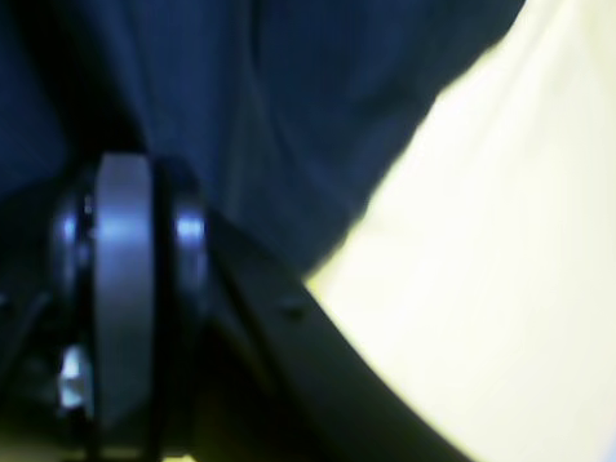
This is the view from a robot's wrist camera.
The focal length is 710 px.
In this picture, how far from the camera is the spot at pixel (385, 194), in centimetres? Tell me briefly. That's 26.1 cm.
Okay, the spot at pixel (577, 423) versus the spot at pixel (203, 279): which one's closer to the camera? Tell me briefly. The spot at pixel (203, 279) is closer.
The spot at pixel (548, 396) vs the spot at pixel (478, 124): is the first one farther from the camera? yep
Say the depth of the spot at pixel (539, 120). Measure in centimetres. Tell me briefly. It's roughly 33.8 cm from the lens.
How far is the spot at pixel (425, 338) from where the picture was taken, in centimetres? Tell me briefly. Its depth is about 28.8 cm.
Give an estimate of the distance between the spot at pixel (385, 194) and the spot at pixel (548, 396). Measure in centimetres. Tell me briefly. Looks like 16.6 cm.
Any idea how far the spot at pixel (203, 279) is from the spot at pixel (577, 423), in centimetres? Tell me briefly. ~35.4 cm
